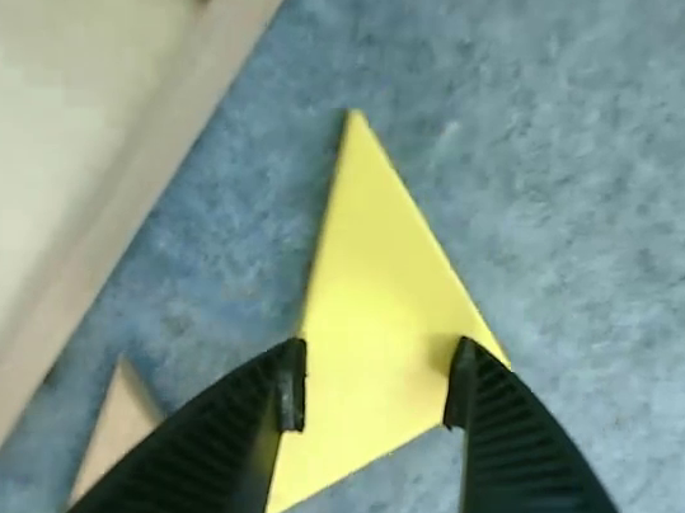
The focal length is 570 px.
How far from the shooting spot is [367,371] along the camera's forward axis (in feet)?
0.41

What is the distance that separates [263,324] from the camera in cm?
12.6

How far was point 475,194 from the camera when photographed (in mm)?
122

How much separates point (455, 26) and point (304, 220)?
49mm

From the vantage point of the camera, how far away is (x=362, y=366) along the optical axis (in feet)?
0.41

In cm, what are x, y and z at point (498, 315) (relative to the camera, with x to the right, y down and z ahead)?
(3.6, 1.3, 13.1)

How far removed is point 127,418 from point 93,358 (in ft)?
0.05

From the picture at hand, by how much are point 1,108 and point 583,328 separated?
0.13m

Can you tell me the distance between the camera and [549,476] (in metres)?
0.09

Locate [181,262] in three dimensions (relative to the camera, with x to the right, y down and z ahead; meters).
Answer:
(-0.034, 0.001, 0.120)

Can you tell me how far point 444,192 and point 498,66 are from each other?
2.7 cm

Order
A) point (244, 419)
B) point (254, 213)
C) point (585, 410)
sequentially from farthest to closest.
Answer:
1. point (585, 410)
2. point (254, 213)
3. point (244, 419)

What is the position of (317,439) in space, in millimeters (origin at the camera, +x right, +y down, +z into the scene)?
(-6, 41, 129)

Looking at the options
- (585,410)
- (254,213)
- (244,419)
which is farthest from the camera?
(585,410)

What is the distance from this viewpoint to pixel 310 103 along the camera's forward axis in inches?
4.47

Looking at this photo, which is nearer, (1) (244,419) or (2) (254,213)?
(1) (244,419)

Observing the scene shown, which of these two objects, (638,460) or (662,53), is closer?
(662,53)

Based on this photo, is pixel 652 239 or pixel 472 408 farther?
pixel 652 239

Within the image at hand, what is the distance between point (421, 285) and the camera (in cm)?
11.9

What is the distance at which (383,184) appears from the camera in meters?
0.12

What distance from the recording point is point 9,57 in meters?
0.10

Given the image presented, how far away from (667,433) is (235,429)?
0.368 feet
